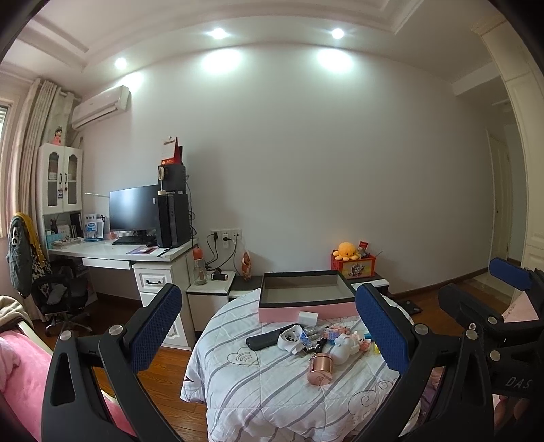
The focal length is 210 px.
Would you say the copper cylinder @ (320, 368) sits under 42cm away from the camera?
Yes.
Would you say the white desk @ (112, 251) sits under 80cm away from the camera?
No.
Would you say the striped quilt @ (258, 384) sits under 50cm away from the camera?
Yes.
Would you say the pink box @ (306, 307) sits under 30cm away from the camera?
No.
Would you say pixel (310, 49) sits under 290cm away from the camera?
Yes.
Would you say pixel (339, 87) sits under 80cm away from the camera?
No.
